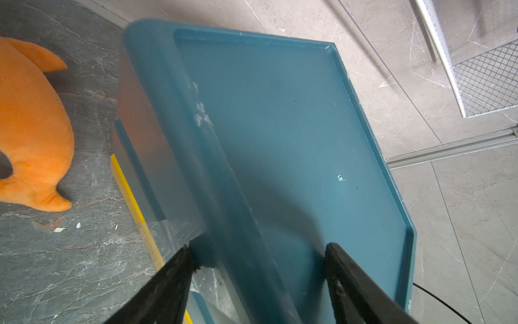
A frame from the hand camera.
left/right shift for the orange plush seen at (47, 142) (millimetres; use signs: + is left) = 200
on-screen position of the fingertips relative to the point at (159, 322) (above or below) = above
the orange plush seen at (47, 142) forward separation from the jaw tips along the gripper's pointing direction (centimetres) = 9.6
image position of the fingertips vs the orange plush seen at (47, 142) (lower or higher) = lower
